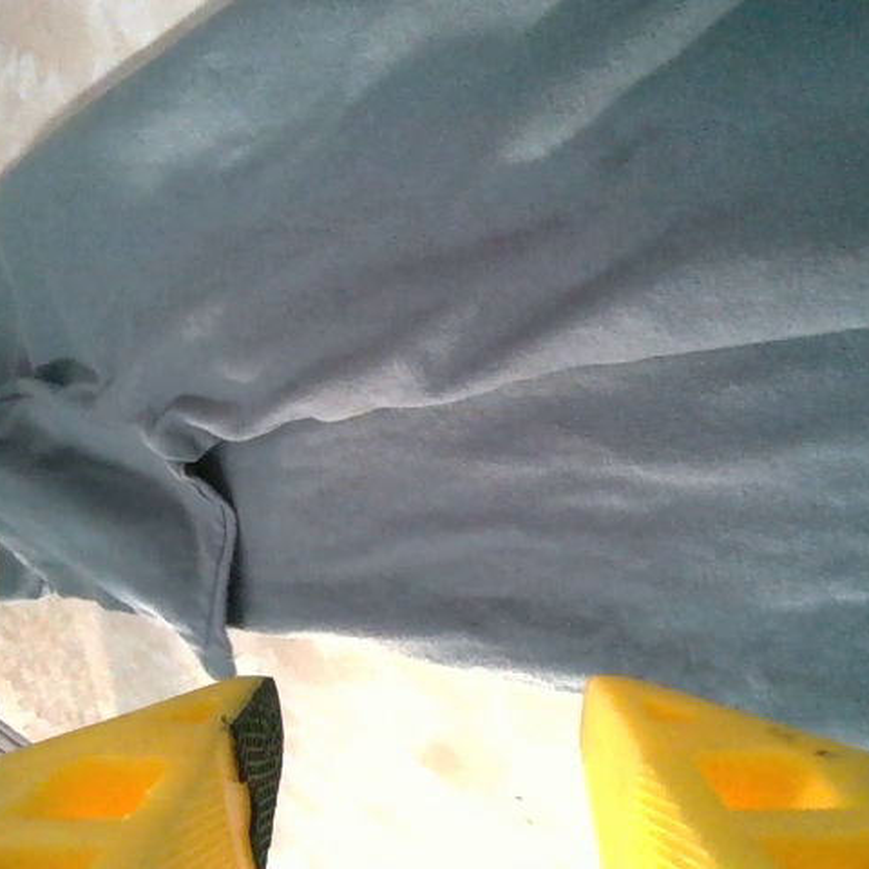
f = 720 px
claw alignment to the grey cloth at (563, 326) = right: 4 cm / up: 2 cm
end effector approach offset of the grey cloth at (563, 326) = 11 cm
